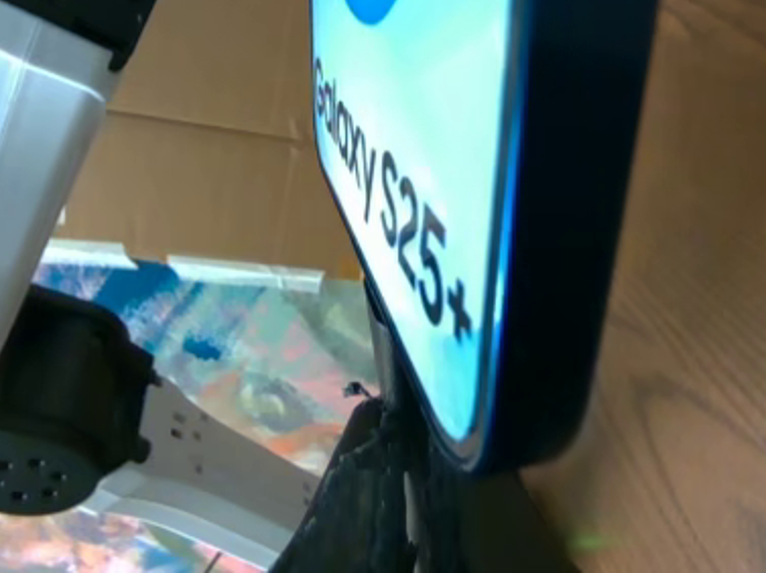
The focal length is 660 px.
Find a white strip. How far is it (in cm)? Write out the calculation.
Pixel: (198, 269)
Edges: (170, 266), (322, 281)
Apparent size = sqrt((322 - 170)^2 + (281 - 266)^2) = 153 px
Actual size: about 22.9 cm
Distance from the camera = focal length * actual size / apparent size = 660 * 22.9 / 153 = 98.8 cm
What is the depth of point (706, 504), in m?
0.36
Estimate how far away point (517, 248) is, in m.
0.05
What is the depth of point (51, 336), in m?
0.32
